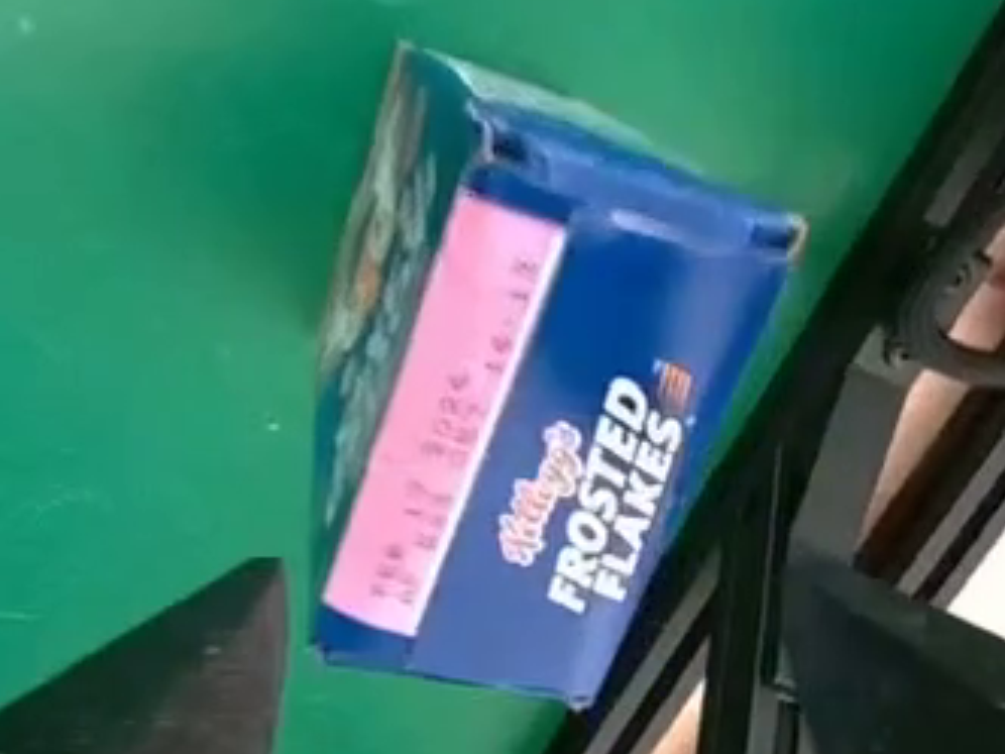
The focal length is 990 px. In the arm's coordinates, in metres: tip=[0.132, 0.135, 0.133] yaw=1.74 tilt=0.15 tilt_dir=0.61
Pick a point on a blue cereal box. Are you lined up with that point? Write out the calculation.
Blue cereal box: pixel (564, 277)
Spot straight below the gripper: (542, 539)
Gap right in the picture ≈ 0.001 m
Gap up in the picture ≈ 0.033 m
Picture right, in the arm's axes = (cos(yaw), sin(yaw)) = (cos(1.74), sin(1.74)) = (-0.168, 0.986)
Picture up, in the arm's axes = (-sin(yaw), cos(yaw)) = (-0.986, -0.168)
Move = gap right × picture right + gap up × picture up = 0.001 × (-0.168, 0.986) + 0.033 × (-0.986, -0.168) = (-0.033, -0.005) m
Goal = tip + move = (0.132, 0.135) + (-0.033, -0.005) = (0.099, 0.130) m
Length of the move = √((-0.033)² + (-0.005)²) = 0.033 m
Lined up (within 0.02 m)? 0.033 ≥ 0.02, so no
